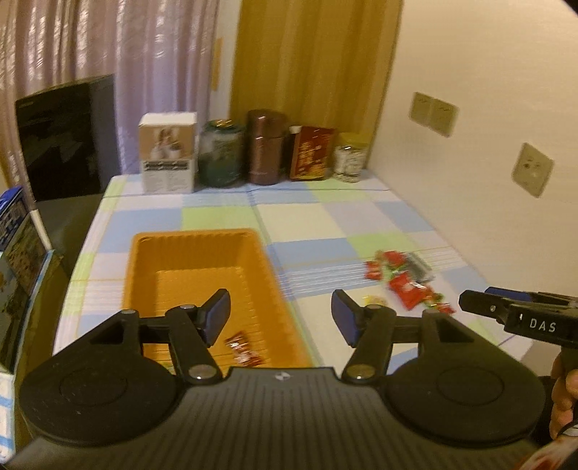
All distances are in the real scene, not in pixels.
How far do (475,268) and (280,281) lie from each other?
1.617 ft

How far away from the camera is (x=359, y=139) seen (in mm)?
793

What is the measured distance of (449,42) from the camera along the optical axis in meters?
0.49

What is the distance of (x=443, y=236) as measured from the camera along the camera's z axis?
0.64 meters

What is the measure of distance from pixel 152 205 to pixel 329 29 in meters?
0.68

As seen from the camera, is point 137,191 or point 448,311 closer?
point 448,311

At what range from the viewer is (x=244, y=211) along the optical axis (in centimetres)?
62.5

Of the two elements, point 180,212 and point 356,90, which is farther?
point 356,90

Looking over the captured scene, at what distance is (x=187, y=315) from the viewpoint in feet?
0.31

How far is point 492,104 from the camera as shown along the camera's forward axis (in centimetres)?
43.4

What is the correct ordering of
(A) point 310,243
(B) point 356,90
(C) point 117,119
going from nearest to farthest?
(A) point 310,243 < (B) point 356,90 < (C) point 117,119

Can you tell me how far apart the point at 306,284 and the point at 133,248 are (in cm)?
29.4

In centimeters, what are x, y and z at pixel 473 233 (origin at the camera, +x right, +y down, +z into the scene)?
(47.6, 1.3, 54.7)

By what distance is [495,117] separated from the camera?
17.10 inches

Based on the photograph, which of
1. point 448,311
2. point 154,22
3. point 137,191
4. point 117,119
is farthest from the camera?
point 117,119

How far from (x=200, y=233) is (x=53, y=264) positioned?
31.01 inches

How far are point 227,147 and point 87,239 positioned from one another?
395mm

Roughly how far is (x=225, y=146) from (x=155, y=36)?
107.9cm

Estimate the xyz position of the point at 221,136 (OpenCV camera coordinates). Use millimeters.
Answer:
(-148, -224, 626)

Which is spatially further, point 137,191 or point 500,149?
point 137,191

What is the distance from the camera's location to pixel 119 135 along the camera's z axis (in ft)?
4.35

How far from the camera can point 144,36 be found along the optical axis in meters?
1.05

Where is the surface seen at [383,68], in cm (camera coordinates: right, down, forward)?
(33.3, -52.4, 73.0)
